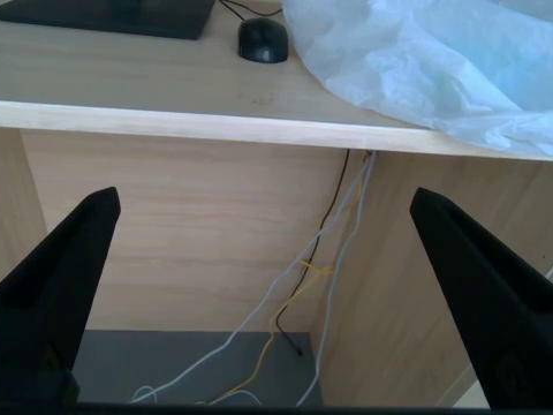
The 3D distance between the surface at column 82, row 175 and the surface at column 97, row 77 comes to 54.9 cm.
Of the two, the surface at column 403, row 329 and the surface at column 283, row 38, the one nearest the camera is the surface at column 283, row 38.
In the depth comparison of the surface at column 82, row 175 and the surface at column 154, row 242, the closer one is the surface at column 82, row 175.
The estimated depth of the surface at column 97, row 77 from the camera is 29.2 cm.
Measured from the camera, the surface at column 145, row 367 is 102.9 cm away.
